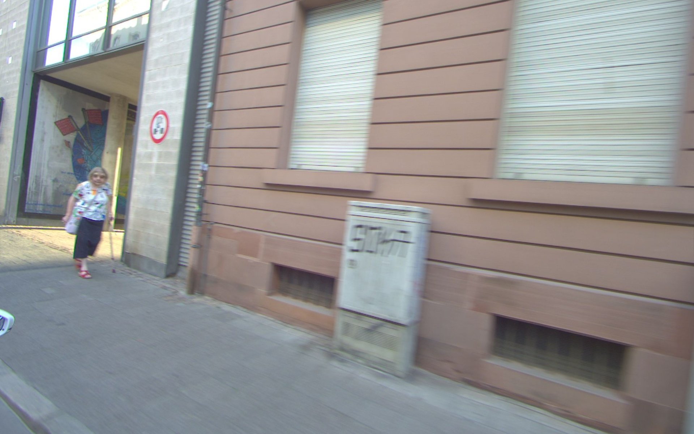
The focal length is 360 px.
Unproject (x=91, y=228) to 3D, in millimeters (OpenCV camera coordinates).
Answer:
(-4098, 26, 5689)

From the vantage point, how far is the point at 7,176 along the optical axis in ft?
32.4

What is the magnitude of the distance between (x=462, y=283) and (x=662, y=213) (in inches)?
61.4

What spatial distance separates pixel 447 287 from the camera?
11.2 feet

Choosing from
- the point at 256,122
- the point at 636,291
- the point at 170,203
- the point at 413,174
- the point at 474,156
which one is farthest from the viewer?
the point at 170,203

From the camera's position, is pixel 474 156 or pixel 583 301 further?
pixel 474 156

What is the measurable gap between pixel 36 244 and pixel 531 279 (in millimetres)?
9703

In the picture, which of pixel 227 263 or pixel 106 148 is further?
pixel 106 148

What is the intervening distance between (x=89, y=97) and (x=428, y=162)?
39.9 ft

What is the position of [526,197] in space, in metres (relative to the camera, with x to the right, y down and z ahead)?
(1.55, -0.25, 3.12)

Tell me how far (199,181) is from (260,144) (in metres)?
1.64

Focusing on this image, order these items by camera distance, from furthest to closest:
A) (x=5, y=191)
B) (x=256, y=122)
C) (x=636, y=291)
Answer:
(x=5, y=191)
(x=256, y=122)
(x=636, y=291)

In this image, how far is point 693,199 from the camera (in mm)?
2560

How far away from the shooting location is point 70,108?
10.8 m

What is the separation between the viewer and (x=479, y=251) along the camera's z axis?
333cm

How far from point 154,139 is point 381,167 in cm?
447

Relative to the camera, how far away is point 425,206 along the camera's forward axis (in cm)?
362

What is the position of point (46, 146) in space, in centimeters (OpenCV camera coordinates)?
(-874, -224, 1031)

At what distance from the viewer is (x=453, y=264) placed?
3.47m

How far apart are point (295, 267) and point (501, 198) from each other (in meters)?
2.50

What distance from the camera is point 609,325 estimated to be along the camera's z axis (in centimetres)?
278

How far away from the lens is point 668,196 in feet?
8.62
